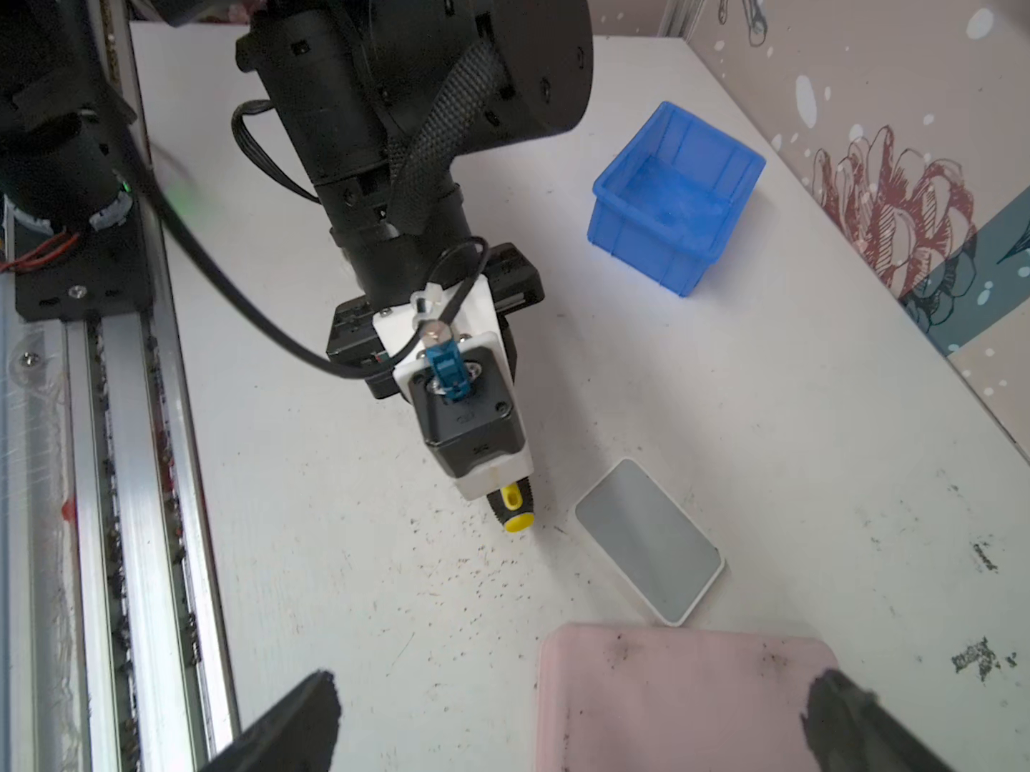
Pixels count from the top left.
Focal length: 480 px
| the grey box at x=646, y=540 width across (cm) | 6.5 |
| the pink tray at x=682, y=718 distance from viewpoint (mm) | 285 |
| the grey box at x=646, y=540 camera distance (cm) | 33.9 |
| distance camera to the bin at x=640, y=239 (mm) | 463 |
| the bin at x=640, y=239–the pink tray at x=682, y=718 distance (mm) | 373 |
